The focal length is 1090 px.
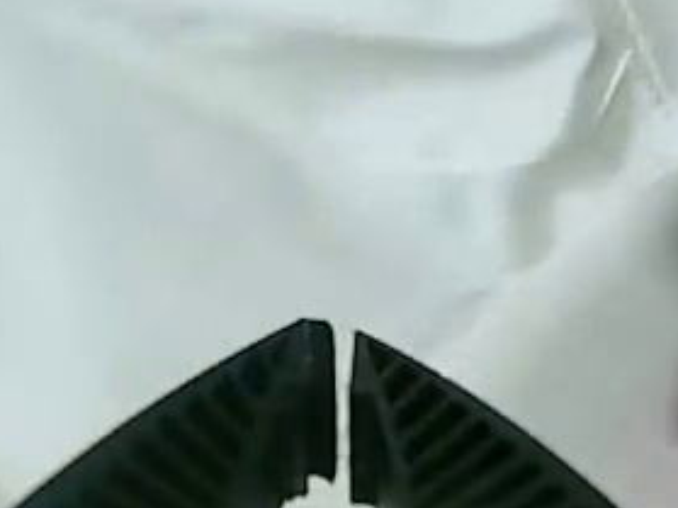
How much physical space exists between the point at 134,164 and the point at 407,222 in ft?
0.176

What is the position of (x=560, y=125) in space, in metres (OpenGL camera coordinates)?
(0.044, 0.025, -0.214)

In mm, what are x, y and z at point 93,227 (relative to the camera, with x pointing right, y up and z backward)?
(-47, 5, -211)

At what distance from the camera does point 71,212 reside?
21.0cm

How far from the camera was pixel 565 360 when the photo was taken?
8.91 inches

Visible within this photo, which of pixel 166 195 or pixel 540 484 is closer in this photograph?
pixel 540 484

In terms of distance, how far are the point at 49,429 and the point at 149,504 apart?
12.6 cm

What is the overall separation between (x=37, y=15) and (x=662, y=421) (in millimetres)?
150

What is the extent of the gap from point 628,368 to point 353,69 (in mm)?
85

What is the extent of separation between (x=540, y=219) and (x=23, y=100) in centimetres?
10.2

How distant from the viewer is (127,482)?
0.104 metres

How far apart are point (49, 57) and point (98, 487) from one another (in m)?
0.120

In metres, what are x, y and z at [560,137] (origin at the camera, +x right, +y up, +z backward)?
(0.044, 0.023, -0.214)

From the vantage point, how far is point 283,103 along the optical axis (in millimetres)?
208

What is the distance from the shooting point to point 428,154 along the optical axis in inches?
8.39

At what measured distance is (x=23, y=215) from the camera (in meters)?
0.210

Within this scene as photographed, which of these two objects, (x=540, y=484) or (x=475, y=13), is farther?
(x=475, y=13)

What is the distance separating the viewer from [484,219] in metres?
0.217

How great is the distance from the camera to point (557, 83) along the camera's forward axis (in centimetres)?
21.2

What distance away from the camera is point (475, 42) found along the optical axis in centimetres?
20.8
